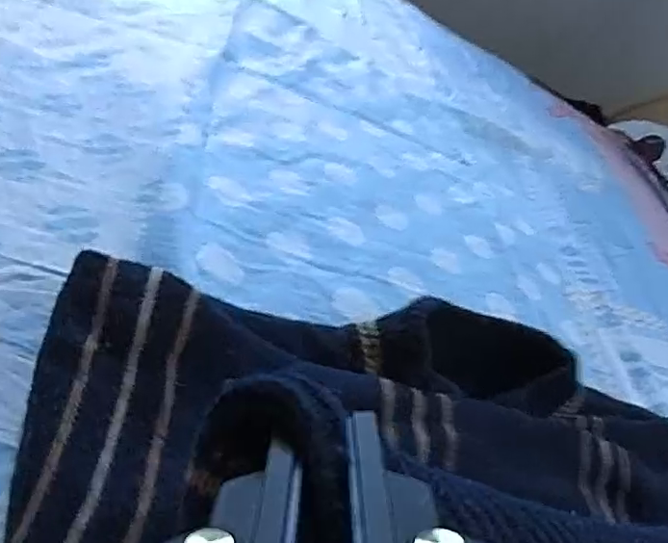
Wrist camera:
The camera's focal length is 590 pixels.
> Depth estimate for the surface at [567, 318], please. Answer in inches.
The depth is 19.6 inches.
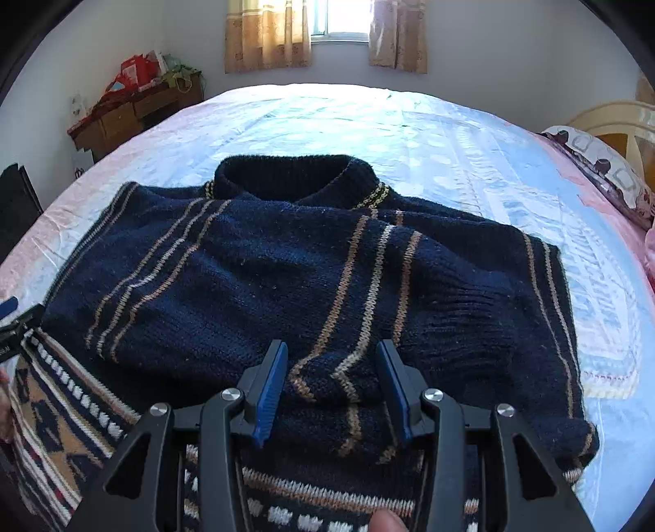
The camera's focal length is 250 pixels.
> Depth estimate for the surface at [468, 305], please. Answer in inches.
The depth is 4.8 inches.
